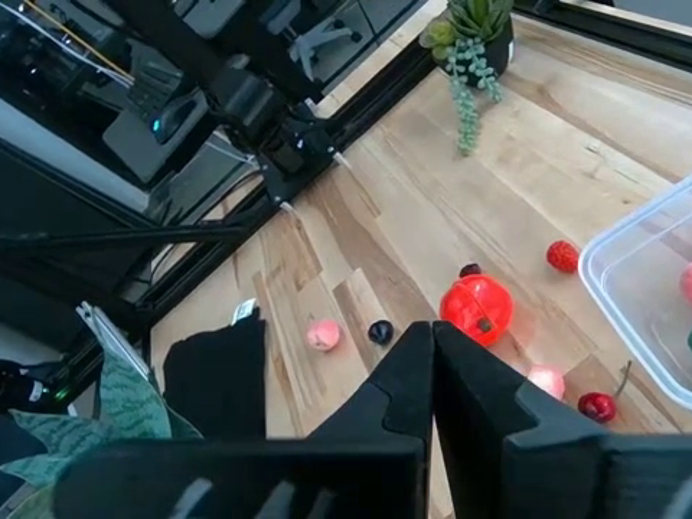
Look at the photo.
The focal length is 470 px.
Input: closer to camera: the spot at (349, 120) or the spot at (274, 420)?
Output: The spot at (274, 420) sits closer.
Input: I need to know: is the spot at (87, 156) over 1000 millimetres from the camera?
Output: Yes
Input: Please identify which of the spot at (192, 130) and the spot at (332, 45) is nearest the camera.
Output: The spot at (192, 130), it seems.
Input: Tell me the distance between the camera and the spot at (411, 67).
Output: 687 millimetres, roughly.
